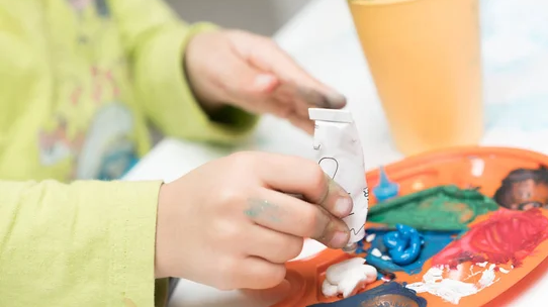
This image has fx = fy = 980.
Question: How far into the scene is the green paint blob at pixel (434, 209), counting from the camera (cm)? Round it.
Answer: 55 cm

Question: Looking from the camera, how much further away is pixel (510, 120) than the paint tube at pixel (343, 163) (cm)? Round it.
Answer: 14 cm

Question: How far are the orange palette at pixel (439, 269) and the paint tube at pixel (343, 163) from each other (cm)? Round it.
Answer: 7 cm

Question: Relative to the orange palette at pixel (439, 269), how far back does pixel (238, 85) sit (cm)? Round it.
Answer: 18 cm

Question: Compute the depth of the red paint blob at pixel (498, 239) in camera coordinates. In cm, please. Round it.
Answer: 51 cm

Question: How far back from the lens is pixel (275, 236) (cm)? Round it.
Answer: 49 cm

